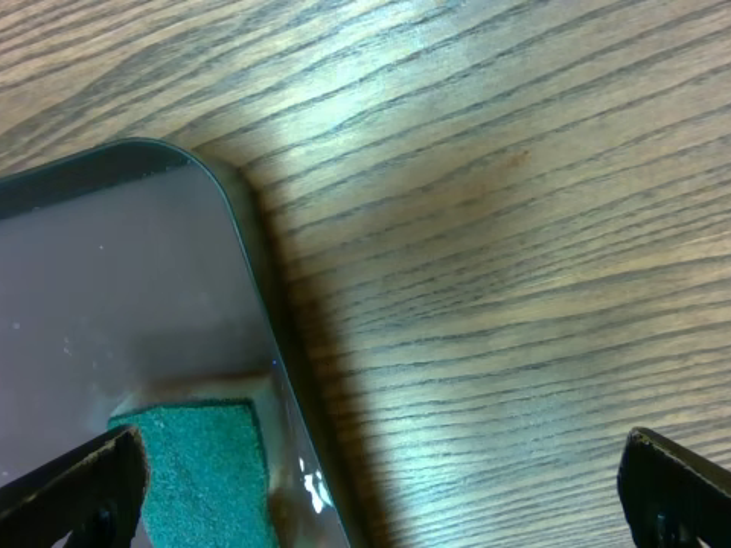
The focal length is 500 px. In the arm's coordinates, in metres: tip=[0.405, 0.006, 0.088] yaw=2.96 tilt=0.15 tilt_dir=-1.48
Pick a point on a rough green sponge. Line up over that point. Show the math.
Rough green sponge: at (204, 510)
Spot straight below the gripper: (392, 295)
Error right in the picture ≈ -0.063 m
Error up in the picture ≈ -0.070 m
Picture right, in the arm's axes = (cos(yaw), sin(yaw)) = (cos(2.96), sin(2.96)) = (-0.984, 0.181)
Picture up, in the arm's axes = (-sin(yaw), cos(yaw)) = (-0.181, -0.984)
Move = error right * picture right + error up * picture up = -0.063 * (-0.984, 0.181) + (-0.070) * (-0.181, -0.984) = (0.075, 0.057) m
Target = tip + move = (0.405, 0.006) + (0.075, 0.057) = (0.480, 0.063) m
Length of the move = sqrt(0.075^2 + 0.057^2) = 0.094 m
Lined up to begin with (within 0.02 m)? 0.094 >= 0.02, so no
